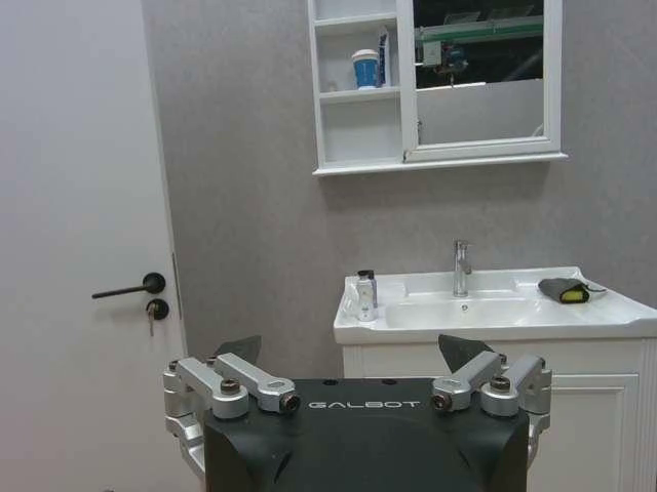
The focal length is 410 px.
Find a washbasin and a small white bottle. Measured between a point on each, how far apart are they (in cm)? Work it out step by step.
Washbasin: pixel (505, 306), depth ≈ 124.3 cm
Small white bottle: pixel (363, 286), depth ≈ 110.5 cm
Offset in the image plane ≈ 45.6 cm
Depth offset = 124.3 − 110.5 = 13.8 cm
Total distance = √(offset in the image plane² + depth offset²) = √(45.6² + 13.8²) = 47.6 cm
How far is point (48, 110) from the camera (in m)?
0.865
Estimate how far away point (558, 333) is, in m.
0.929
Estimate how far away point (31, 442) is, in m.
0.966
